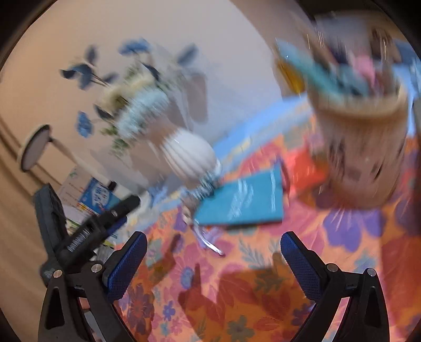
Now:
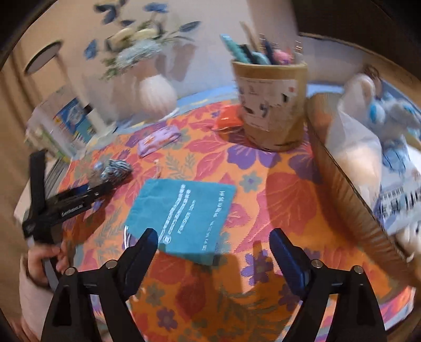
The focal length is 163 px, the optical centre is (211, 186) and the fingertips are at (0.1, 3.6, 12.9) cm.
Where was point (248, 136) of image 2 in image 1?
[344, 197]
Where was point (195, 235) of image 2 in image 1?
out of view
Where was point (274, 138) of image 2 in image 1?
[379, 197]
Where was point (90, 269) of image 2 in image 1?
out of view
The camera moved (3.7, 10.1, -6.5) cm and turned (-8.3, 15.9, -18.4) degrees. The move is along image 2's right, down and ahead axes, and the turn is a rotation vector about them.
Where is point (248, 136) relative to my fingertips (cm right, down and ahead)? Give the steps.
In image 1: (344, 197)
Lens distortion: too large to triangulate
Estimated depth: about 21.2 cm
Right of the camera: about 5.1 cm
Down from the camera: about -7.0 cm
From the fingertips = (right, down, depth) - fingertips = (5.1, -7.0, 21.2) - (0.1, 3.6, 12.9) = (5.0, -10.6, 8.3) cm
Would closing now pinch that exact spot? no
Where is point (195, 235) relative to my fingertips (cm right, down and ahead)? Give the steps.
In image 1: out of view, so can't triangulate
Estimated depth: about 16.8 cm
Right of the camera = (x - centre x) * depth / focal length = (195 - 211) * 16.8 / 163 = -1.6 cm
Down from the camera = (y - centre y) * depth / focal length = (235 - 186) * 16.8 / 163 = 5.1 cm
From the fingertips = (right, down, depth) - fingertips = (-1.6, 5.1, 16.8) - (0.1, 3.6, 12.9) = (-1.7, 1.5, 3.9) cm
Would closing now pinch that exact spot? no
